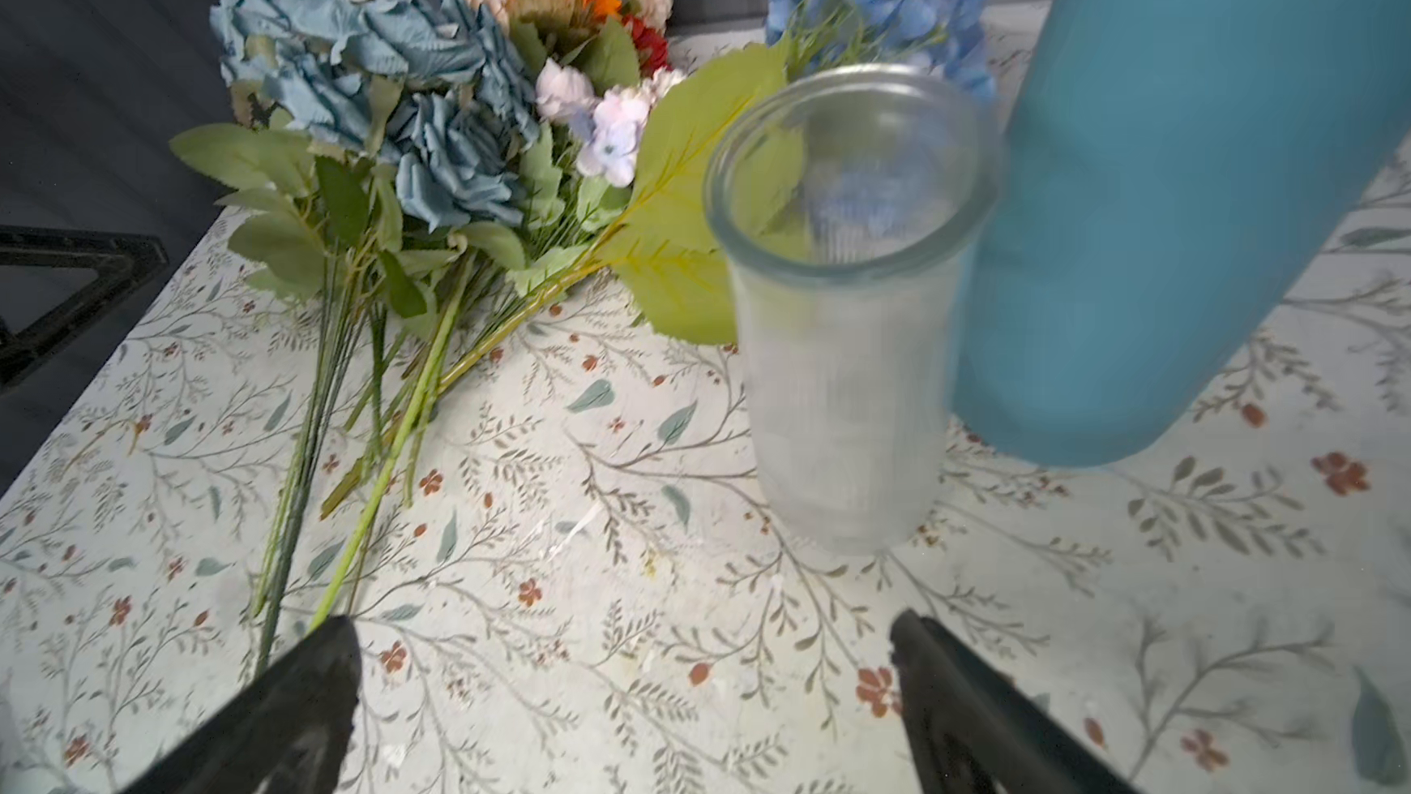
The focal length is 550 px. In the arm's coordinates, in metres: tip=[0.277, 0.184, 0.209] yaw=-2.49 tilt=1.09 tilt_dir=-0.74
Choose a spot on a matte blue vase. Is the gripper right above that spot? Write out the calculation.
Matte blue vase: pixel (1145, 199)
Going straight down, the gripper lands at: (761, 699)
Offset right in the picture ~ 0.133 m
Offset up in the picture ~ 0.096 m
Picture right, in the arm's axes = (cos(yaw), sin(yaw)) = (cos(-2.49), sin(-2.49)) = (-0.795, -0.606)
Picture up, in the arm's axes = (-sin(yaw), cos(yaw)) = (0.606, -0.795)
Move = offset right * picture right + offset up * picture up = 0.133 * (-0.795, -0.606) + 0.096 * (0.606, -0.795) = (-0.048, -0.157) m
Goal = tip + move = (0.277, 0.184) + (-0.048, -0.157) = (0.229, 0.027) m
Length of the move = sqrt((-0.048)**2 + (-0.157)**2) = 0.164 m
Lined up (within 0.02 m)? 0.164 >= 0.02, so no
